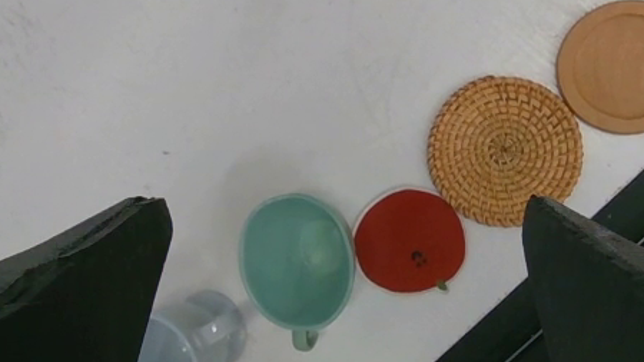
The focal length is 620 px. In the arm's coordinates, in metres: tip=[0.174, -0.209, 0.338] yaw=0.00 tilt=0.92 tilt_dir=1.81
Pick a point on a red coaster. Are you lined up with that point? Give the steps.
Red coaster: at (408, 228)
Where the gripper would land if it went straight down: (478, 164)
Error right in the image ~ -0.052 m
Error up in the image ~ -0.049 m
Image right, in the arm's axes = (cos(yaw), sin(yaw)) = (cos(0.00), sin(0.00)) = (1.000, 0.000)
Image up, in the arm's axes = (-sin(yaw), cos(yaw)) = (0.000, 1.000)
Move = error right * image right + error up * image up = -0.052 * (1.000, 0.000) + (-0.049) * (0.000, 1.000) = (-0.052, -0.049) m
New position = tip + move = (0.174, -0.209) + (-0.052, -0.049) = (0.122, -0.258) m
Distance to move = sqrt((-0.052)**2 + (-0.049)**2) = 0.071 m
Lined up (within 0.02 m)? 0.071 >= 0.02, so no
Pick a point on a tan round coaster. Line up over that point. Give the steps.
Tan round coaster: at (505, 148)
Where the gripper would land if it went straight down: (478, 164)
Error right in the image ~ 0.020 m
Error up in the image ~ 0.011 m
Image right, in the arm's axes = (cos(yaw), sin(yaw)) = (cos(0.00), sin(0.00)) = (1.000, 0.000)
Image up, in the arm's axes = (-sin(yaw), cos(yaw)) = (0.000, 1.000)
Move = error right * image right + error up * image up = 0.020 * (1.000, 0.000) + 0.011 * (0.000, 1.000) = (0.020, 0.011) m
New position = tip + move = (0.174, -0.209) + (0.020, 0.011) = (0.194, -0.198) m
Distance to move = sqrt(0.020**2 + 0.011**2) = 0.023 m
Lined up already (within 0.02 m)? 0.023 >= 0.02, so no
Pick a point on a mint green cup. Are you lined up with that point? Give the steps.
Mint green cup: at (295, 249)
Where the gripper would land if it went straight down: (478, 164)
Error right in the image ~ -0.139 m
Error up in the image ~ -0.068 m
Image right, in the arm's axes = (cos(yaw), sin(yaw)) = (cos(0.00), sin(0.00)) = (1.000, 0.000)
Image up, in the arm's axes = (-sin(yaw), cos(yaw)) = (0.000, 1.000)
Move = error right * image right + error up * image up = -0.139 * (1.000, 0.000) + (-0.068) * (0.000, 1.000) = (-0.139, -0.068) m
New position = tip + move = (0.174, -0.209) + (-0.139, -0.068) = (0.035, -0.277) m
Distance to move = sqrt((-0.139)**2 + (-0.068)**2) = 0.155 m
Lined up (within 0.02 m)? 0.155 >= 0.02, so no
